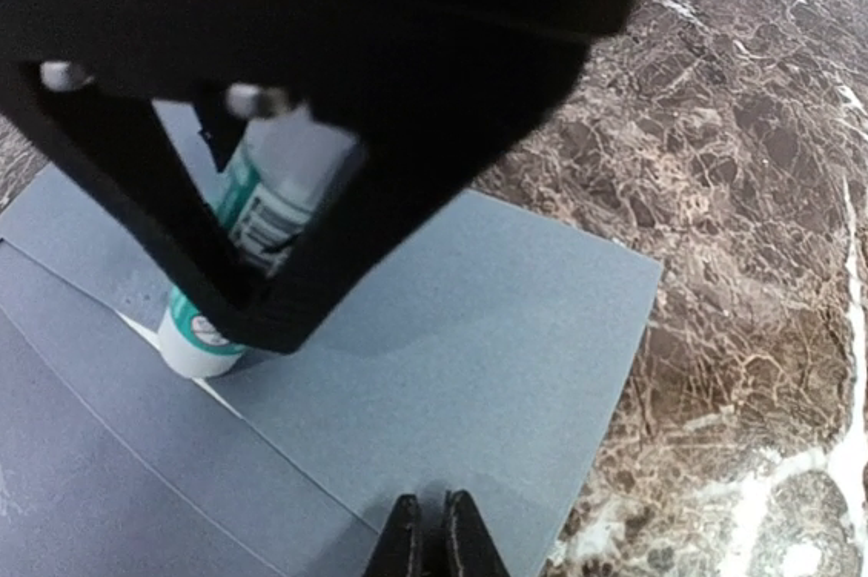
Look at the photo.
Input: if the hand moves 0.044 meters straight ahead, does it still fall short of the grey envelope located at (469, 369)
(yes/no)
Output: No
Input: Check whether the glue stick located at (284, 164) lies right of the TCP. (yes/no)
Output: No
